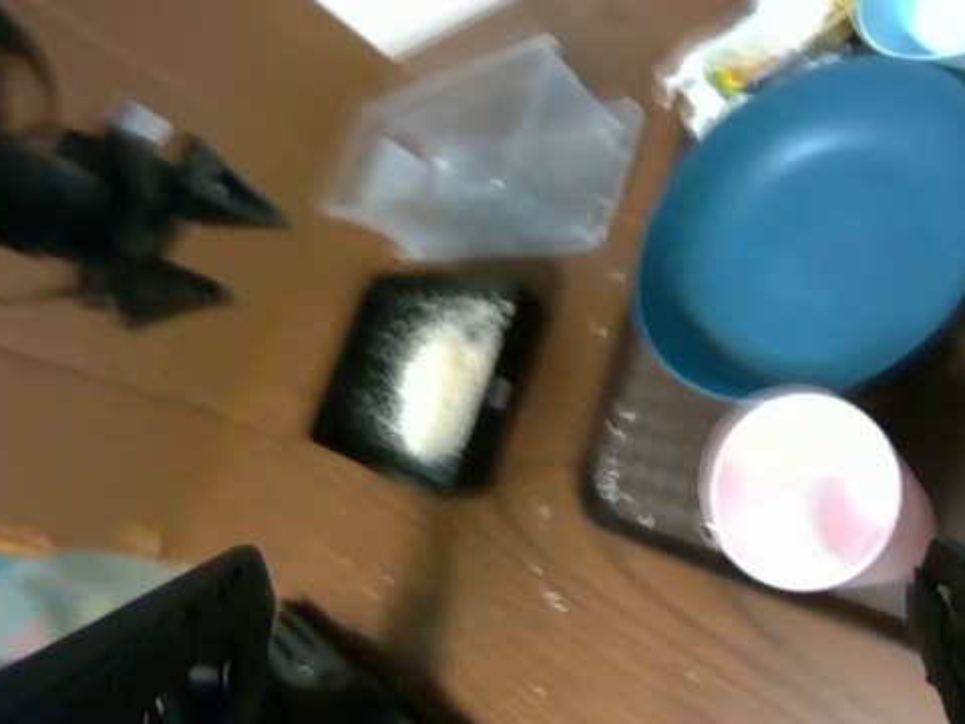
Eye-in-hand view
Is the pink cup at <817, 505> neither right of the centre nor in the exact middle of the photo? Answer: No.
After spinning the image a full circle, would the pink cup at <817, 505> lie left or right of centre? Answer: Right.
